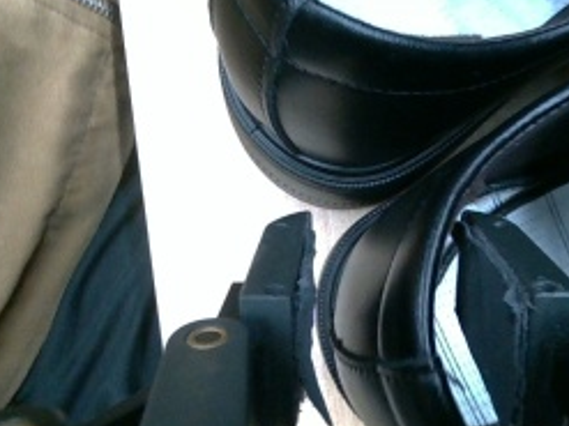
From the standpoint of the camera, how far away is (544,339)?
2.69 inches

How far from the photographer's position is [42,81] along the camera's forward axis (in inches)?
9.05

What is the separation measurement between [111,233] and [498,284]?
20.9 centimetres

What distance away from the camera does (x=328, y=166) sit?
143 millimetres

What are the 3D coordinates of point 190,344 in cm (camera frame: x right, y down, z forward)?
(-1.2, 1.7, 6.8)

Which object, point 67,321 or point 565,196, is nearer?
point 565,196

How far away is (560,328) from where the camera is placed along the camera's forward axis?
0.068m

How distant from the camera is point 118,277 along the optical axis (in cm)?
24.9

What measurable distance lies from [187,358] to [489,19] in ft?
0.471

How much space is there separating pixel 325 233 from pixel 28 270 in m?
0.146

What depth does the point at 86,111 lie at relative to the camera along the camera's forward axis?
0.791 feet

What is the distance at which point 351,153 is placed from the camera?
132 millimetres

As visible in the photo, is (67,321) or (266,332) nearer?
(266,332)

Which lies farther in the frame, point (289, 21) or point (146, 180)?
point (146, 180)

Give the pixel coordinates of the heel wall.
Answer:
[388,321]

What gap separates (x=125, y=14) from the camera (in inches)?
7.77

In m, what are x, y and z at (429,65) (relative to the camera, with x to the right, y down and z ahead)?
(0.028, -0.028, 0.094)

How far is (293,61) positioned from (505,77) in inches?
1.56
